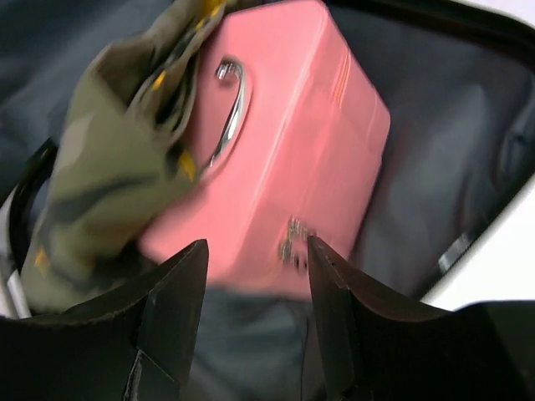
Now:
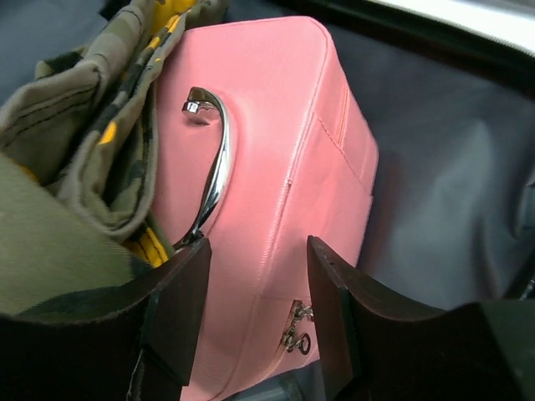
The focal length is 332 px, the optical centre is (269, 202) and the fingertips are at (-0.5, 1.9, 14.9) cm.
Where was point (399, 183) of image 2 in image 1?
[404, 145]
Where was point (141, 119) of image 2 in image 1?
[185, 80]
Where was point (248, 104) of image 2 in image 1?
[261, 67]
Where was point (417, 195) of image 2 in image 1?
[418, 154]
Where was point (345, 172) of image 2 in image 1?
[344, 126]
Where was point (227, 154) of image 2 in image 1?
[241, 105]
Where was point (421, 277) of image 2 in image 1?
[411, 222]
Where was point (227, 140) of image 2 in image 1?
[242, 94]
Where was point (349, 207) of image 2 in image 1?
[348, 159]
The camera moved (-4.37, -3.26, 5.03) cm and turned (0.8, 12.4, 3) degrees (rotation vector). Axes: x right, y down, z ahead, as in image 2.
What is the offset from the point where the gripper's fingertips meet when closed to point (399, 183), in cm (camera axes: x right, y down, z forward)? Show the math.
In image 1: (404, 145)
Lens distortion: small
Without the rotation = (404, 145) rotated by (-0.8, -12.4, -3) degrees = (323, 148)
Parallax in x = 323 - 399 = -76 px
Pixels from centre = 323 - 269 = 54 px
Depth = (focal length · move right - pixels from centre · move ahead) / parallax = (332 · (-4.37) - 54 · 5.03) / (-76) = (-1450.84 - 271.62) / (-76) = -1722.46 / (-76) = 22.7 cm
Right of the camera = (x - centre x) · depth / focal length = (399 - 269) · 22.7 / 332 = 8.9 cm
Down from the camera = (y - centre y) · depth / focal length = (183 - 202) · 22.7 / 332 = -1.3 cm
Offset = (right, down, depth) - fingertips = (8.9, -1.3, 22.7) - (-0.5, 1.9, 14.9) = (9.4, -3.2, 7.8) cm
Is that point where the fingertips would close? no
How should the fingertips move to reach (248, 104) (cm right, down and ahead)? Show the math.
In image 1: (261, 67)
Lens distortion: small
Without the rotation = (261, 67) rotated by (-0.8, -12.4, -3) degrees = (181, 71)
Parallax in x = 181 - 248 = -67 px
Pixels from centre = 181 - 269 = -88 px
Depth = (focal length · move right - pixels from centre · move ahead) / parallax = (332 · (-4.37) - (-88) · 5.03) / (-67) = (-1450.84 - (-442.64)) / (-67) = -1008.2 / (-67) = 15.0 cm
Right of the camera = (x - centre x) · depth / focal length = (248 - 269) · 15.0 / 332 = -0.9 cm
Down from the camera = (y - centre y) · depth / focal length = (104 - 202) · 15.0 / 332 = -4.4 cm
Offset = (right, down, depth) - fingertips = (-0.9, -4.4, 15.0) - (-0.5, 1.9, 14.9) = (-0.4, -6.3, 0.1) cm
Is that point where the fingertips would close? no
